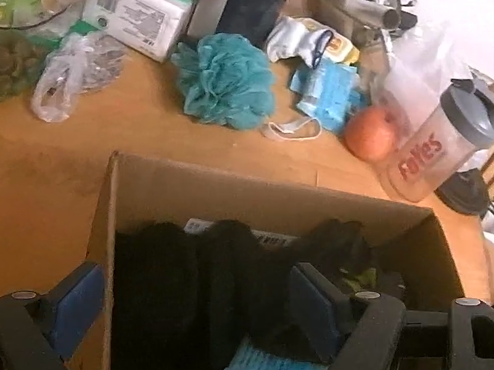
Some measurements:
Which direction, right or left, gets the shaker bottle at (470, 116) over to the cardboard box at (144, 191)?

left

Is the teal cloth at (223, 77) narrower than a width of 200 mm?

yes

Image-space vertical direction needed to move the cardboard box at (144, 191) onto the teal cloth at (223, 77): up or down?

up

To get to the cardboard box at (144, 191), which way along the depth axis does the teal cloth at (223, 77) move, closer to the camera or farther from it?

closer

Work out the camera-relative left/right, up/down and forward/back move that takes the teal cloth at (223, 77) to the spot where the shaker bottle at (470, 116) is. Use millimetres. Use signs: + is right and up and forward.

(288, -40, -38)

